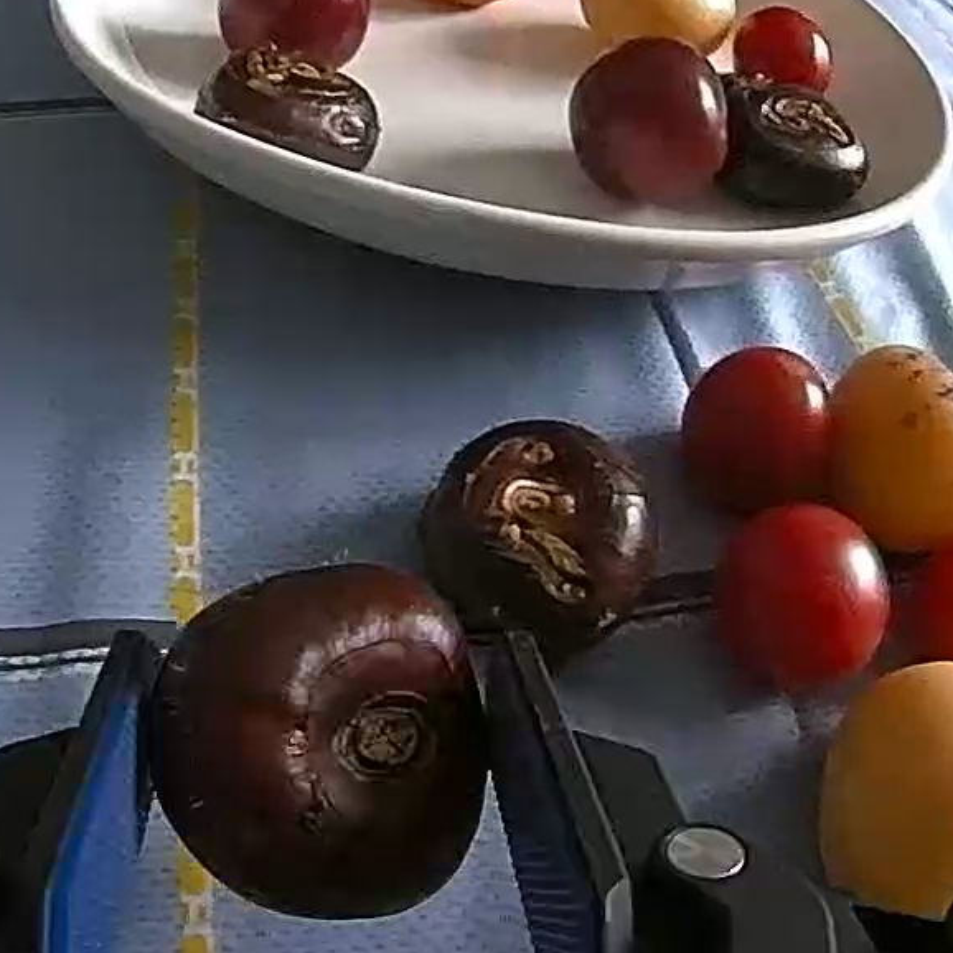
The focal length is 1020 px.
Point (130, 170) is 0.0 centimetres above the work surface.
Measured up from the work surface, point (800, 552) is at 2.4 centimetres.
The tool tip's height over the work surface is 2.7 centimetres.
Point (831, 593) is 2.3 centimetres above the work surface.
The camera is 14.7 centimetres above the work surface.
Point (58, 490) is 0.0 centimetres above the work surface.
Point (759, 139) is 2.8 centimetres above the work surface.
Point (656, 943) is 6.7 centimetres above the work surface.
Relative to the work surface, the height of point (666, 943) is 6.7 centimetres.
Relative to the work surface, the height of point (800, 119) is 3.1 centimetres.
